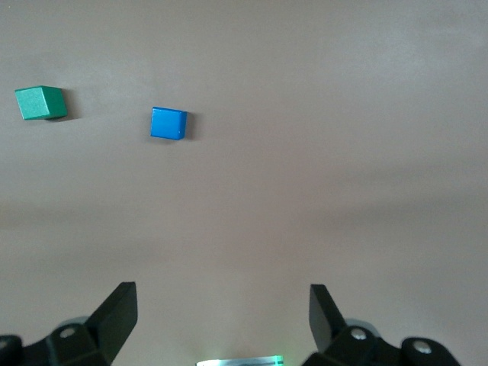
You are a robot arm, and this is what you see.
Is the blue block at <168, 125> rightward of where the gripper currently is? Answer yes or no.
No.
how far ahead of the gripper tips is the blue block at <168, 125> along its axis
35.0 centimetres.
